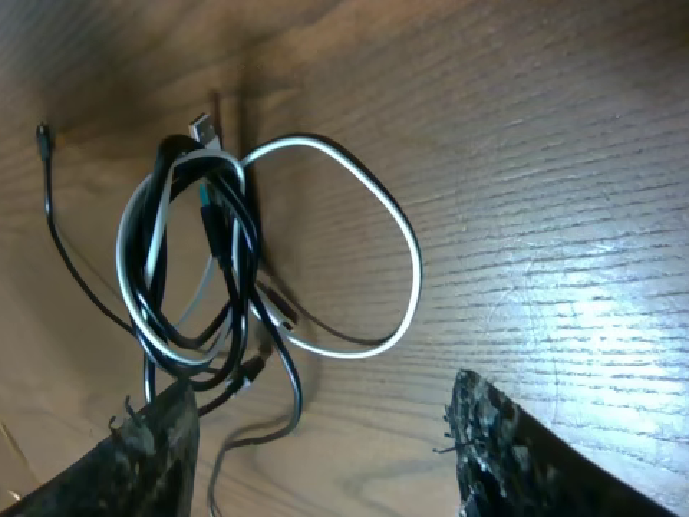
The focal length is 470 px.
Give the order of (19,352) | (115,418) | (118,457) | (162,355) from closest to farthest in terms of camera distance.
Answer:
(118,457), (162,355), (115,418), (19,352)

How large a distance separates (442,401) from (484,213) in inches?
3.73

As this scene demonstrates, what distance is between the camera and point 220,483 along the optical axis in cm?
39.4

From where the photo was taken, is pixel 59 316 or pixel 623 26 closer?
pixel 623 26

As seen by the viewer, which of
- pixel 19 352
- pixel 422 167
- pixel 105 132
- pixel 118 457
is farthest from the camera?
pixel 19 352

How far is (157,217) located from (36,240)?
0.293 m

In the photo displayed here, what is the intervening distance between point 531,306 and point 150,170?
216mm

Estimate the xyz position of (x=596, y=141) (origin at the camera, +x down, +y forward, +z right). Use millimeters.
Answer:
(-35, 142, 74)

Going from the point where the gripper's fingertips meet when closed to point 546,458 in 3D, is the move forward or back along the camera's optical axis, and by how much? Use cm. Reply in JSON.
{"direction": "back", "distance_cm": 3.1}

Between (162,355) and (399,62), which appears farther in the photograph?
(162,355)

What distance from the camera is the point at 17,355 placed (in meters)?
0.595

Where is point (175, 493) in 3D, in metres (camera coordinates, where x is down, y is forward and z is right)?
(0.043, 0.083, -0.031)

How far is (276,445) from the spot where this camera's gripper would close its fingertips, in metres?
0.244

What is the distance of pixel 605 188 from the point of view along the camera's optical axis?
0.146m

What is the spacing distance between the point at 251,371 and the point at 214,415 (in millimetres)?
100

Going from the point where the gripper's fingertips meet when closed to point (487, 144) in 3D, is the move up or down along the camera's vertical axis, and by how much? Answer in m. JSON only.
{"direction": "up", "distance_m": 0.073}

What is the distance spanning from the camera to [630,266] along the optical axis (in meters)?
0.151

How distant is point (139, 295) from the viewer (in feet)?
0.646

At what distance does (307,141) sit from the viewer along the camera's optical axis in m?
0.197

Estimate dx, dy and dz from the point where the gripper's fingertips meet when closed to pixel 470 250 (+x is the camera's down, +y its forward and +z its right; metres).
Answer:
(-0.037, 0.084, 0.054)

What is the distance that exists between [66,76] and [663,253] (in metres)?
0.316

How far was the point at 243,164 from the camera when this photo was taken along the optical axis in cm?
22.1

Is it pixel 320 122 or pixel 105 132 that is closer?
pixel 320 122

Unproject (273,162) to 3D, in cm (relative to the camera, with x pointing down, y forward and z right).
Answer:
(-4.4, 21.3, -3.3)

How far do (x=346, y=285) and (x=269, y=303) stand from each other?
0.183 ft

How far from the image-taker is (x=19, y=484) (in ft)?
2.867

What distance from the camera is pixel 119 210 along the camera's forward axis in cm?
30.4
